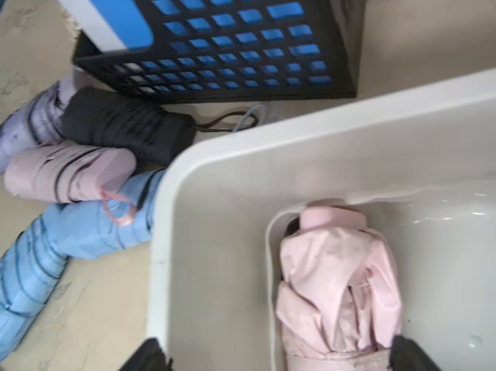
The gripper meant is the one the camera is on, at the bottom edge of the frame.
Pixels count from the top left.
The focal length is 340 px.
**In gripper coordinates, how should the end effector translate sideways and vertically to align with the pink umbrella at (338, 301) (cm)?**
3.4 cm right; 6.4 cm down

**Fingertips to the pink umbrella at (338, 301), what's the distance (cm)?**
10.8 cm

